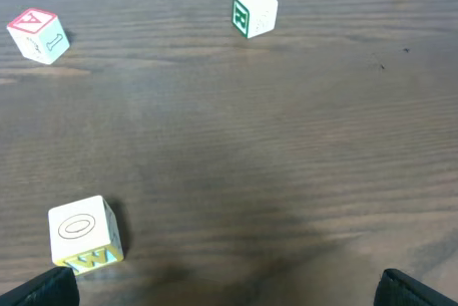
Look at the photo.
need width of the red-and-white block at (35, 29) 1.6 in
